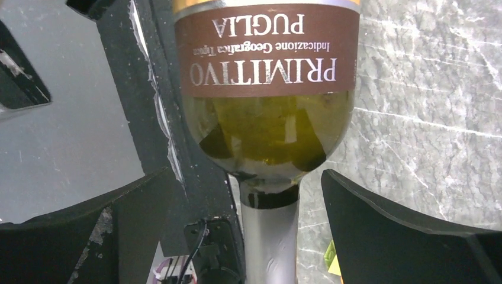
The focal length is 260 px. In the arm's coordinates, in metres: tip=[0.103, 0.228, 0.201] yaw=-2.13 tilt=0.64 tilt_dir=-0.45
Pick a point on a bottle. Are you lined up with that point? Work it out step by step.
Bottle: at (267, 50)
Going straight down, the gripper lands at: (245, 173)
Gap right in the image ≈ 0.015 m
Gap up in the image ≈ 0.061 m
Image right, in the arm's axes = (cos(yaw), sin(yaw)) = (cos(-2.13), sin(-2.13)) = (-0.531, -0.848)
Image up, in the arm's axes = (-sin(yaw), cos(yaw)) = (0.848, -0.531)
Move = gap right × image right + gap up × image up = 0.015 × (-0.531, -0.848) + 0.061 × (0.848, -0.531) = (0.044, -0.045) m
Target = tip + move = (0.103, 0.228) + (0.044, -0.045) = (0.147, 0.183) m
Length of the move = √(0.044² + (-0.045)²) = 0.063 m
Lined up (within 0.02 m)? 0.063 ≥ 0.02, so no
